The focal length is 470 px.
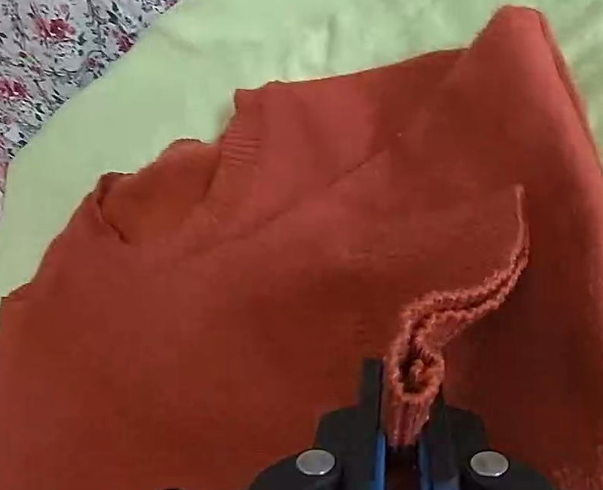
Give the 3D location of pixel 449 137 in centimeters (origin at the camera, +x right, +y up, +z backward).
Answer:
(5.1, 3.8, -15.6)

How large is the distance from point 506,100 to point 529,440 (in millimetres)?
106

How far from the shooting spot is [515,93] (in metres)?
0.137

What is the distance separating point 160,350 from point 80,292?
5.07 inches

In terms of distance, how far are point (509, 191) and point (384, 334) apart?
56 millimetres

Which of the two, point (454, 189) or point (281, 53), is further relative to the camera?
point (281, 53)

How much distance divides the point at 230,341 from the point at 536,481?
0.431ft

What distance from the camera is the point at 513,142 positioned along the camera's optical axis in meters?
0.133

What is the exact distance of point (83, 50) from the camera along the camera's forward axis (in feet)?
1.410

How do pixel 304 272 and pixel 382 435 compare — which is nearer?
pixel 382 435

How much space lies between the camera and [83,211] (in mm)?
325

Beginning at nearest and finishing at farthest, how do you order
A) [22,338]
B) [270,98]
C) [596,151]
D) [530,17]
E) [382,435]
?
[382,435]
[596,151]
[530,17]
[270,98]
[22,338]

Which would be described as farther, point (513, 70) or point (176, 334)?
point (176, 334)

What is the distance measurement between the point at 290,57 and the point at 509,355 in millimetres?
223

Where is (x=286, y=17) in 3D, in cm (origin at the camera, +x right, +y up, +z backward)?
(-1.5, 14.9, -28.6)

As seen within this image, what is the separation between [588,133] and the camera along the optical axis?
122 mm

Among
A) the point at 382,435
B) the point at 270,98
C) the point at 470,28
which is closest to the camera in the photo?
the point at 382,435

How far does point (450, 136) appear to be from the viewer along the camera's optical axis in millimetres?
156

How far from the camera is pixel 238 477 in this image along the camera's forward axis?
146 mm

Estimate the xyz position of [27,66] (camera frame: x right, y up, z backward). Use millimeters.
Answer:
(-322, 197, -445)

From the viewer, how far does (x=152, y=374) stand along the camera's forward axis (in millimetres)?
200

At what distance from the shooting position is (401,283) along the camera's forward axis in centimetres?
13.8

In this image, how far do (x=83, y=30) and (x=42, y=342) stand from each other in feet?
0.985
